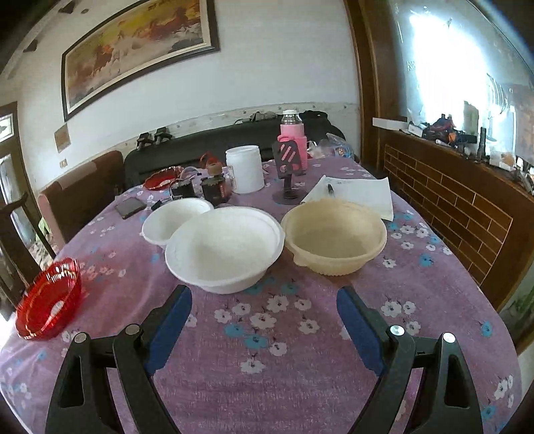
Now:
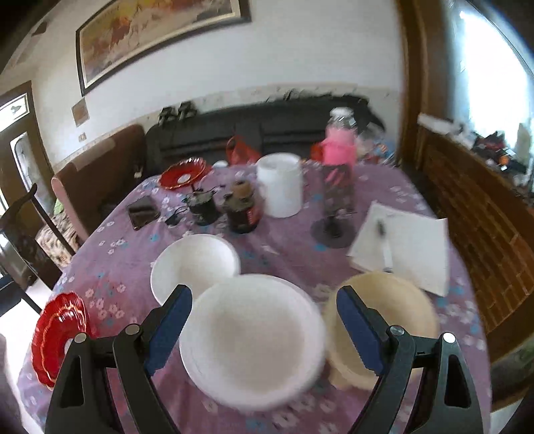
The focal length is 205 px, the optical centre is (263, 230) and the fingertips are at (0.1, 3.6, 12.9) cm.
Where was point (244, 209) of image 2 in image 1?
[217, 183]
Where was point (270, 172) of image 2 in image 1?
[236, 154]
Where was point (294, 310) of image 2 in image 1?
[257, 222]
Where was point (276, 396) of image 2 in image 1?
[247, 275]
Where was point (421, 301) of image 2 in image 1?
[367, 214]
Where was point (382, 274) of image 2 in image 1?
[329, 200]
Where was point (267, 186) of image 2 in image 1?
[235, 166]
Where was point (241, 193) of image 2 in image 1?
[214, 171]
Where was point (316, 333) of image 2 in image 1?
[276, 232]
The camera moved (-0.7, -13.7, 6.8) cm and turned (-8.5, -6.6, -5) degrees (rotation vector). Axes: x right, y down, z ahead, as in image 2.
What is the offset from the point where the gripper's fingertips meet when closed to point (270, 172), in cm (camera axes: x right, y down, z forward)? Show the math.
Same point in image 1: (236, 154)
Lens distortion: too large to triangulate
Depth by eye ≈ 35.1 cm
Right of the camera ≈ 1.2 cm
Down from the camera ≈ -10.2 cm
From the fingertips = (right, down, depth) - fingertips = (1.2, -10.2, 35.1) - (0.1, 3.6, 12.9) = (1.1, -13.8, 22.2) cm
Between the fingers? no
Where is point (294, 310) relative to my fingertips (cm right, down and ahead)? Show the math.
Same point in image 1: (257, 222)
Lens distortion: small
With the camera's turn undone = (257, 222) rotated by (8.5, 6.6, 5) degrees = (283, 192)
Parallax in y = 192 - 310 = -118 px
Pixels from centre = 192 - 230 = -38 px
Depth = (focal length · move down - pixels from centre · move ahead) / parallax = (205 · (-13.7) - (-38) · 6.8) / (-118) = (-2808.5 - (-258.4)) / (-118) = -2550.1 / (-118) = 21.6 cm
Right of the camera ≈ 3.4 cm
Down from the camera ≈ 9.0 cm
From the fingertips = (right, down, depth) - fingertips = (3.4, 9.0, 21.6) - (0.1, 3.6, 12.9) = (3.3, 5.4, 8.7) cm
Between the fingers? no
